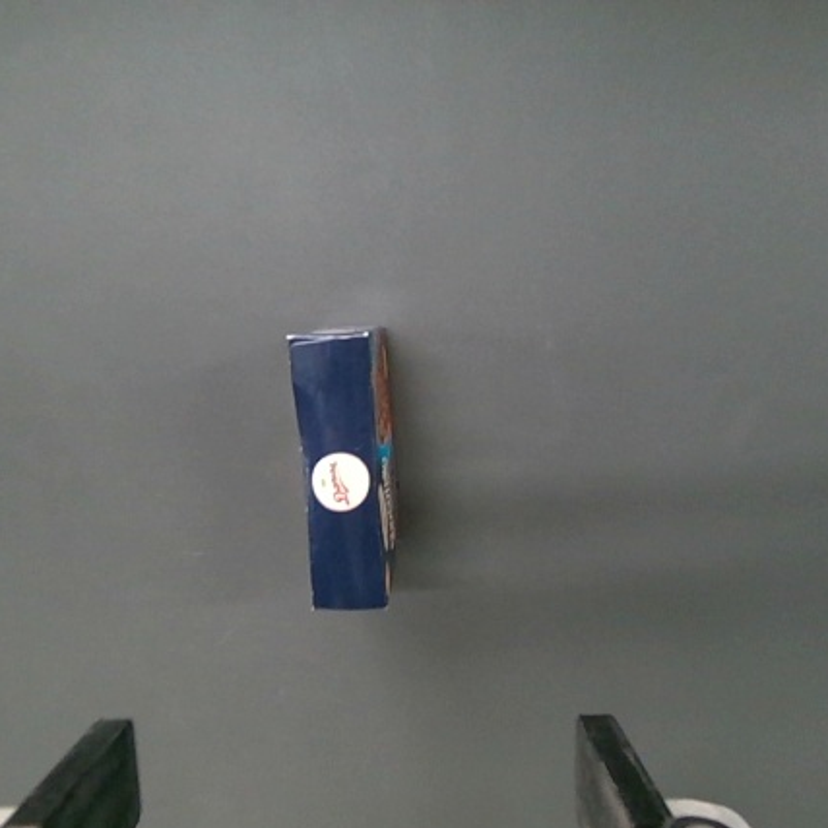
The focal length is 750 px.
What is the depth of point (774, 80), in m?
0.461
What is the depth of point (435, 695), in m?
0.559
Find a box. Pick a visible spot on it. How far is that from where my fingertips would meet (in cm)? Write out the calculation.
Where the fingertips would meet: pixel (349, 716), depth ≈ 16.3 cm
Box: pixel (344, 499), depth ≈ 39.9 cm
Forward = object depth − fingertip depth = 39.9 − 16.3 = 23.6 cm
Right of the fingertips ≈ -2.0 cm
Down from the fingertips ≈ -4.0 cm
Straight-line distance = √(forward² + right² + down²) = √(23.6² + (-2.0)² + (-4.0)²) = 24.0 cm
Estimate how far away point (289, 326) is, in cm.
50.2
